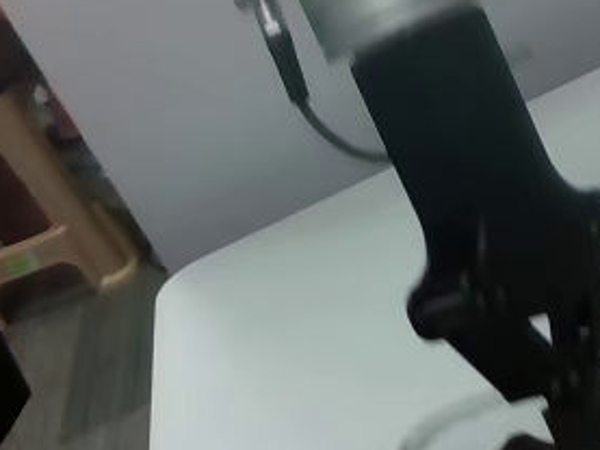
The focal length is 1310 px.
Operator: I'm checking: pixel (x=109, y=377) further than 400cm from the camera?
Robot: no
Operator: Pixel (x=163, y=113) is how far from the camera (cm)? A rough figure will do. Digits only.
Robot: 81
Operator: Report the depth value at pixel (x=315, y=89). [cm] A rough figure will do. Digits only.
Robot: 80
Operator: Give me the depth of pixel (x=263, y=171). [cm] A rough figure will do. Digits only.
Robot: 83
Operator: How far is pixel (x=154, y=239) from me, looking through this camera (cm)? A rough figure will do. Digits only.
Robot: 86
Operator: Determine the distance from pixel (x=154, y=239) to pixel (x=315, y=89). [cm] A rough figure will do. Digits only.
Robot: 15
